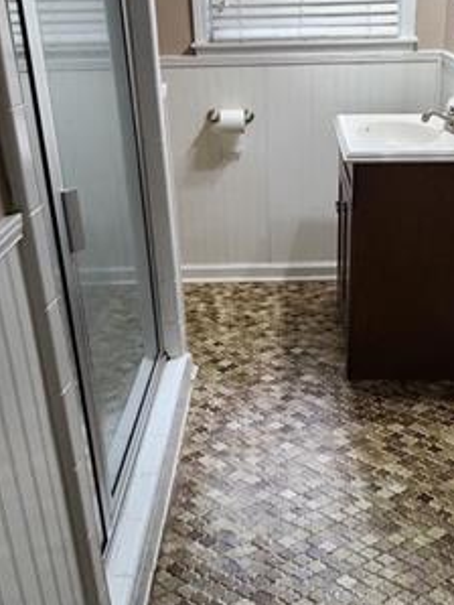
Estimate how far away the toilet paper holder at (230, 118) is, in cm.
294.7
